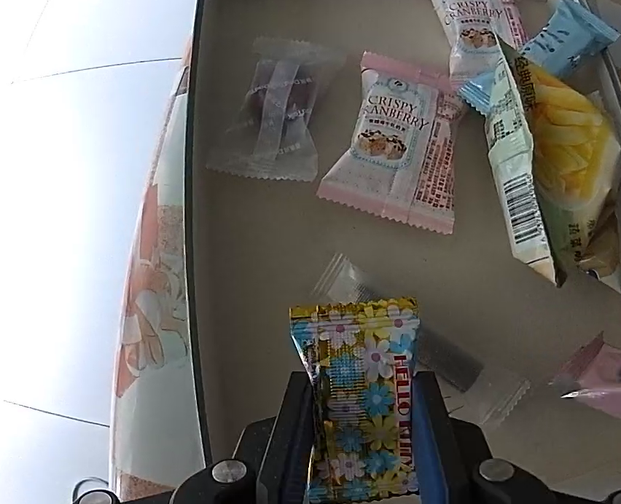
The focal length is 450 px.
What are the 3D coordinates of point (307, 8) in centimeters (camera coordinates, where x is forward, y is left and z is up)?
(21.8, 0.4, 13.2)

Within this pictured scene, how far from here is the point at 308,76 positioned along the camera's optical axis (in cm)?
19.3

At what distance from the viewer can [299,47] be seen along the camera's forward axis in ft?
0.664

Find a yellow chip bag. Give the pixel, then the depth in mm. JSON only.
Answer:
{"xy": [560, 156], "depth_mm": 143}

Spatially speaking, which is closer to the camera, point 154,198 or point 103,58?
point 154,198

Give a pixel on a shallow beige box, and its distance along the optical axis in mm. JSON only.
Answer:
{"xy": [224, 287], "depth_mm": 190}

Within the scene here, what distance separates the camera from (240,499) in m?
0.073

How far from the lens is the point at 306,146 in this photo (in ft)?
0.611

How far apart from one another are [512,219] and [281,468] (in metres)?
0.117

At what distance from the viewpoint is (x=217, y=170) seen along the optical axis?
189 mm

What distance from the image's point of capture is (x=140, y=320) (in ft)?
0.659

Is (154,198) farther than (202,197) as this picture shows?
Yes

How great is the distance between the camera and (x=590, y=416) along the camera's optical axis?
17.5 cm

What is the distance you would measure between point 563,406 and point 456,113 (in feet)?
0.485

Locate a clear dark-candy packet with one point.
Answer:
(272, 115)

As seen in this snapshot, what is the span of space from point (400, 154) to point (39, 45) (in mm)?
1199

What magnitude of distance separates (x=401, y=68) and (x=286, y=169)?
0.075 m

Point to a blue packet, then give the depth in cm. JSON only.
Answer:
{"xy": [560, 50], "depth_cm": 17.5}

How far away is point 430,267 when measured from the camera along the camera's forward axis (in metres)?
0.190

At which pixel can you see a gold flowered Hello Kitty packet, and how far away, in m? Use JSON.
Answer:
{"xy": [361, 403], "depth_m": 0.114}

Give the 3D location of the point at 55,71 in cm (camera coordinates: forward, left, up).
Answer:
(91.8, 64.2, 45.0)
